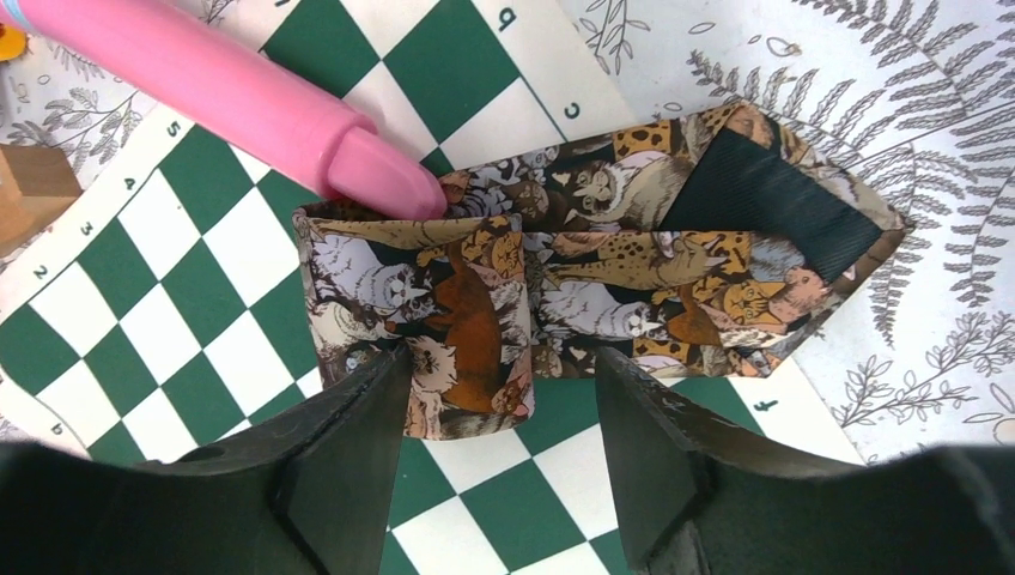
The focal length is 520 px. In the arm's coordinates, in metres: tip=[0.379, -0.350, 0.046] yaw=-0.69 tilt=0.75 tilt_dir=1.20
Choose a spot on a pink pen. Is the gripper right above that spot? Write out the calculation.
Pink pen: pixel (259, 107)
Where the gripper would land: (502, 357)
Error right in the picture ~ -0.082 m
Error up in the picture ~ 0.075 m
Picture right, in the arm's axes = (cos(yaw), sin(yaw)) = (cos(-0.69), sin(-0.69)) = (0.771, -0.637)
Picture up, in the arm's axes = (-sin(yaw), cos(yaw)) = (0.637, 0.771)
Move = error right * picture right + error up * picture up = -0.082 * (0.771, -0.637) + 0.075 * (0.637, 0.771) = (-0.015, 0.110) m
Goal = tip + move = (0.379, -0.350) + (-0.015, 0.110) = (0.364, -0.240) m
Distance to move = sqrt((-0.015)**2 + 0.110**2) = 0.111 m
Lined up (within 0.02 m)? 0.111 >= 0.02, so no
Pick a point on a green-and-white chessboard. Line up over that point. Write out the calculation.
Green-and-white chessboard: pixel (157, 347)
Where the gripper would land: (502, 357)
Error right in the picture ~ -0.183 m
Error up in the picture ~ -0.024 m
Picture right, in the arm's axes = (cos(yaw), sin(yaw)) = (cos(-0.69), sin(-0.69)) = (0.771, -0.637)
Picture up, in the arm's axes = (-sin(yaw), cos(yaw)) = (0.637, 0.771)
Move = error right * picture right + error up * picture up = -0.183 * (0.771, -0.637) + (-0.024) * (0.637, 0.771) = (-0.156, 0.098) m
Goal = tip + move = (0.379, -0.350) + (-0.156, 0.098) = (0.223, -0.252) m
Distance to move = sqrt((-0.156)**2 + 0.098**2) = 0.184 m
Lined up already (within 0.02 m)? 0.184 >= 0.02, so no
